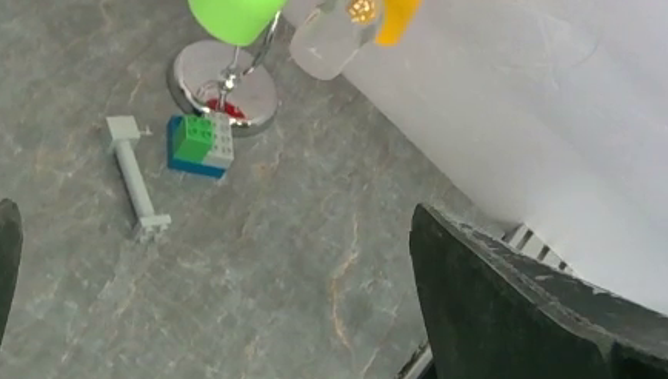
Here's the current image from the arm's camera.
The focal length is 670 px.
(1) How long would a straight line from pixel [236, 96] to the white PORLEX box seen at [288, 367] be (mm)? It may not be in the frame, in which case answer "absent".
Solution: absent
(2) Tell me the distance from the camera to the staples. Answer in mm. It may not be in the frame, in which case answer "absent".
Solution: absent
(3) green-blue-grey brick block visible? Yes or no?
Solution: yes
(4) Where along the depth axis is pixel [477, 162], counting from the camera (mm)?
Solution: 977
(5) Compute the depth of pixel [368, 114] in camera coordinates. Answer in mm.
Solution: 962
